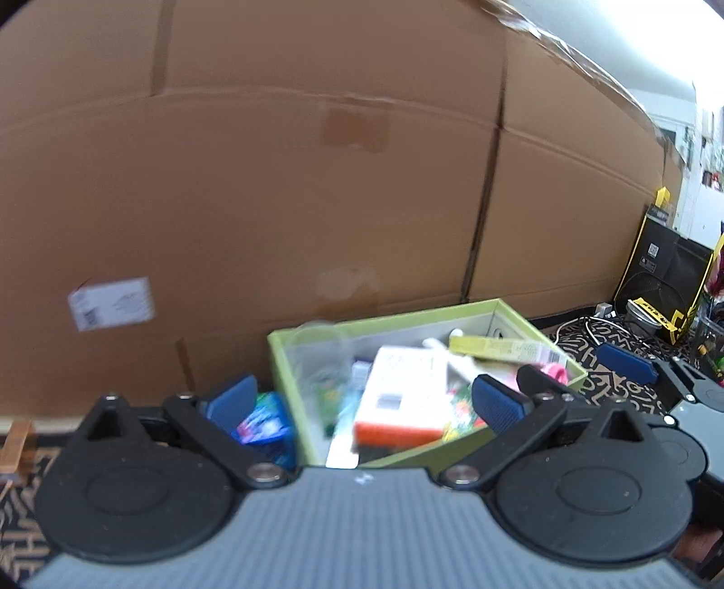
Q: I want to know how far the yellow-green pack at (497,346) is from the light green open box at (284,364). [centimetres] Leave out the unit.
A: 20.9
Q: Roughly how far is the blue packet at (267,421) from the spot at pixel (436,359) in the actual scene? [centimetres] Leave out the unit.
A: 16.0
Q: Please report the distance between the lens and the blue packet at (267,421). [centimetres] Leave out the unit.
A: 25.3
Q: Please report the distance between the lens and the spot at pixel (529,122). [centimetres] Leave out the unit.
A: 32.9
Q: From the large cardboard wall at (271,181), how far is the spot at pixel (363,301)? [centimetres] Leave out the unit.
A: 15.7
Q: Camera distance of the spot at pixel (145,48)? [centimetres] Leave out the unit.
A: 15.7
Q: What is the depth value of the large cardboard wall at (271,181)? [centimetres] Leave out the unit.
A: 25.4
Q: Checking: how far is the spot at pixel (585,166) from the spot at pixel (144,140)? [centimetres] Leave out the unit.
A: 55.0
